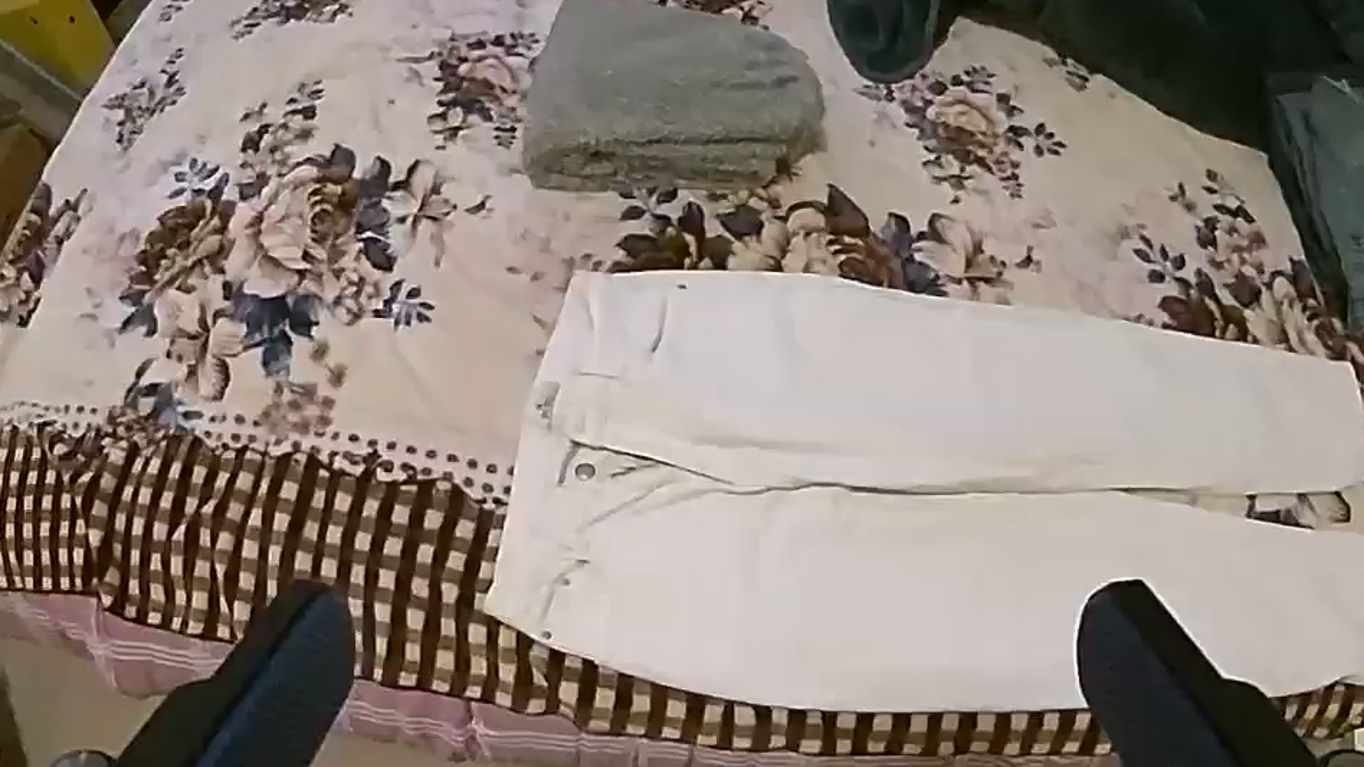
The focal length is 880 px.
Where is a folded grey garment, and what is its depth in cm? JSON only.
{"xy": [671, 94], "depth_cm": 85.2}
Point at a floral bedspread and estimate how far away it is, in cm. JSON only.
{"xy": [361, 72], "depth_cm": 100.2}
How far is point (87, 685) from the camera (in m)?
1.042
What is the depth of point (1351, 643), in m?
0.627
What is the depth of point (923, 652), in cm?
65.3
